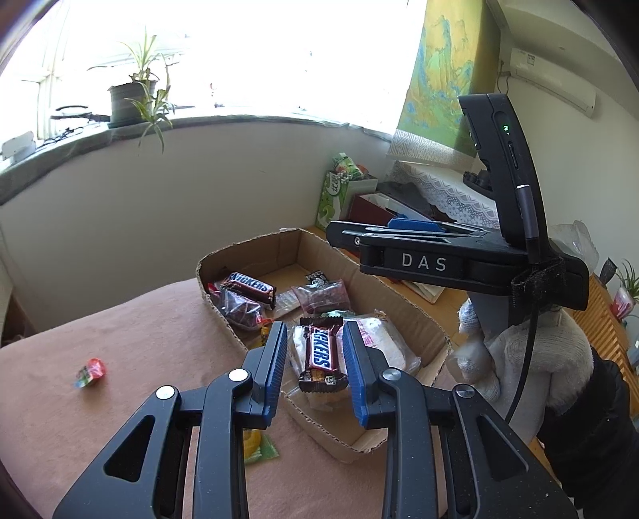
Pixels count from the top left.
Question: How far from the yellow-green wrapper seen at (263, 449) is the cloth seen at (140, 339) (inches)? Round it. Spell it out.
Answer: Seven inches

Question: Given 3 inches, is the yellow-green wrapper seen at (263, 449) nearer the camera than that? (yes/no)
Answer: No

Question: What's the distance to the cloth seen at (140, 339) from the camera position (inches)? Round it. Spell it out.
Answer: Nine inches

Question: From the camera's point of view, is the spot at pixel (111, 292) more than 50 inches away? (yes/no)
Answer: No

